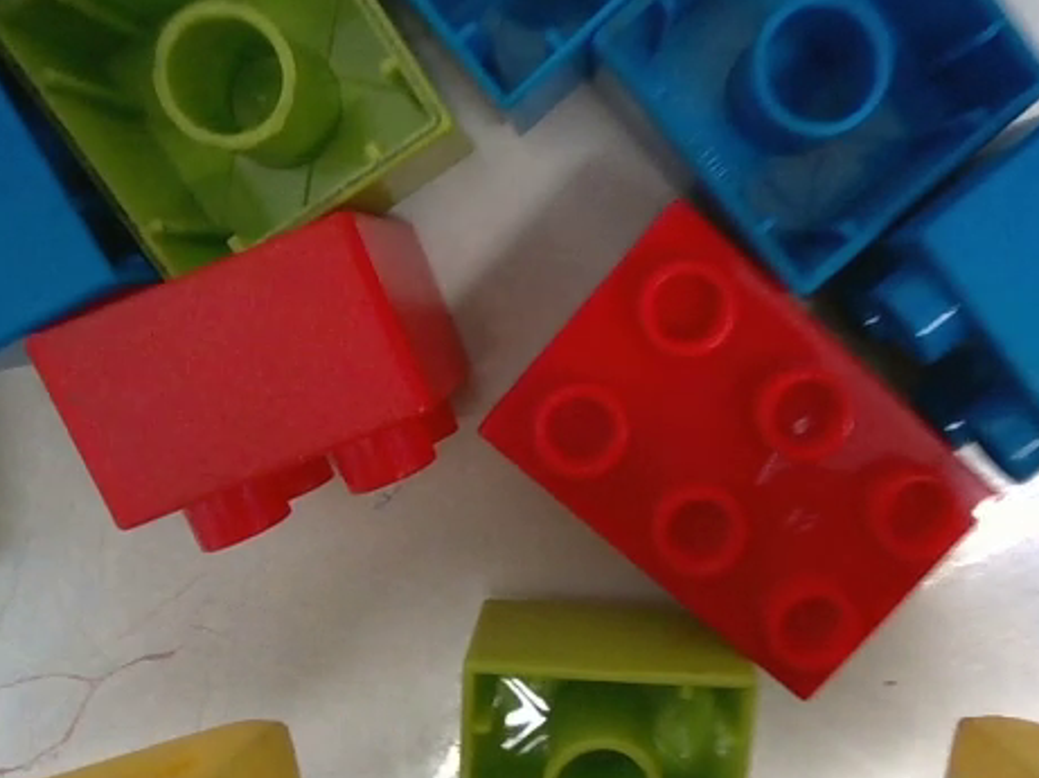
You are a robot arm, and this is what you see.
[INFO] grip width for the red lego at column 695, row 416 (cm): 3.1
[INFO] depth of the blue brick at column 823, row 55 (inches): 3.5
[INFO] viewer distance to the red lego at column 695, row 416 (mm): 91
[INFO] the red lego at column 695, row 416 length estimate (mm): 47
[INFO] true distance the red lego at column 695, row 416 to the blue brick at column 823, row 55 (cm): 3.9
